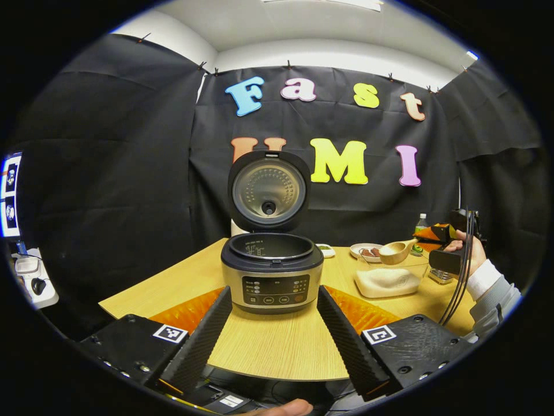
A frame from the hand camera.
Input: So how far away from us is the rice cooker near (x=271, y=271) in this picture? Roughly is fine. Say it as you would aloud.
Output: twenty-nine centimetres
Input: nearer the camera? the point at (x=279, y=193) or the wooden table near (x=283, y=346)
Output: the wooden table near (x=283, y=346)
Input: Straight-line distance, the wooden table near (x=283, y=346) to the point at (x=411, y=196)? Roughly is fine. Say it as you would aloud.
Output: one hundred five centimetres
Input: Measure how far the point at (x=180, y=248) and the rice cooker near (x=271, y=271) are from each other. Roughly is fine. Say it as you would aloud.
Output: eighty-four centimetres
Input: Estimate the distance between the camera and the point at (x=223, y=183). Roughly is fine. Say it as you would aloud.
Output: ninety-seven centimetres
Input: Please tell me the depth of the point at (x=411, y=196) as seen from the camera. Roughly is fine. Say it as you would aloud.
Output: eighty-five centimetres
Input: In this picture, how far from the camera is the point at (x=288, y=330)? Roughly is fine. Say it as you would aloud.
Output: twenty-seven centimetres
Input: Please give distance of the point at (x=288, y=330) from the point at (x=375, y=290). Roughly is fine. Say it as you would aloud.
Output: twenty-three centimetres
